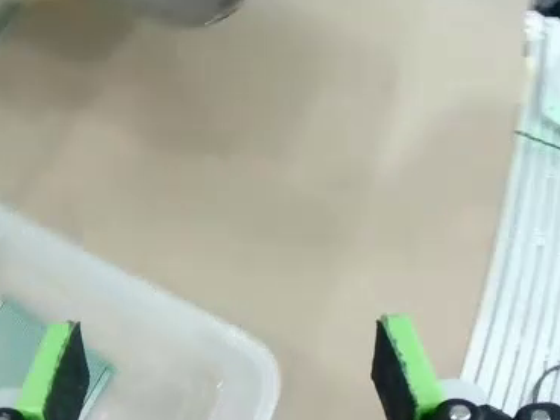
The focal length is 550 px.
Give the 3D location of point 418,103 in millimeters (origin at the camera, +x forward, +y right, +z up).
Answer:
(629, 165, 123)

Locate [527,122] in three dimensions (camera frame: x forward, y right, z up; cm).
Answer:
(85.8, 42.2, 14.0)

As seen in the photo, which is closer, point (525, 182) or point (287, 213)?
point (287, 213)

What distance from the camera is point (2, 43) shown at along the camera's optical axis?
1.668ft

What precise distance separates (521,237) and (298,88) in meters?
0.438

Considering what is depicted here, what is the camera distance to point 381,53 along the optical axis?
636mm

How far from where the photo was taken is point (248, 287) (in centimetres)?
50.9

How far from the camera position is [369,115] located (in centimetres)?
60.4

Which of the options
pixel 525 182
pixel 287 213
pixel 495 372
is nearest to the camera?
pixel 287 213

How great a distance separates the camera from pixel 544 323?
753 mm

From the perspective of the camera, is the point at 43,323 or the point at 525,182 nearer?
the point at 43,323

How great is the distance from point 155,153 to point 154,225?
2.84 inches

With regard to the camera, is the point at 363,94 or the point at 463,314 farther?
the point at 363,94

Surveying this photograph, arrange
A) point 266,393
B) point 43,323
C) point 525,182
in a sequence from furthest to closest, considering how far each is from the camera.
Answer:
point 525,182
point 43,323
point 266,393

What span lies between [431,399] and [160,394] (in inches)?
15.47

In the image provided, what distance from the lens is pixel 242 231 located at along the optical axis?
523mm

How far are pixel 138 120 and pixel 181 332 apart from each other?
219mm

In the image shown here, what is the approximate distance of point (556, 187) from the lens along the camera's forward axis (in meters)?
0.836

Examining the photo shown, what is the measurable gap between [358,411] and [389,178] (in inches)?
9.71

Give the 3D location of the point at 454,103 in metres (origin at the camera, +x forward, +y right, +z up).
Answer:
(0.646, 0.217, 0.127)

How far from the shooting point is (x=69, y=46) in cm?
52.8

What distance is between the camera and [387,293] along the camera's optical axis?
21.52 inches

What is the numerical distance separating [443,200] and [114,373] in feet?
1.280
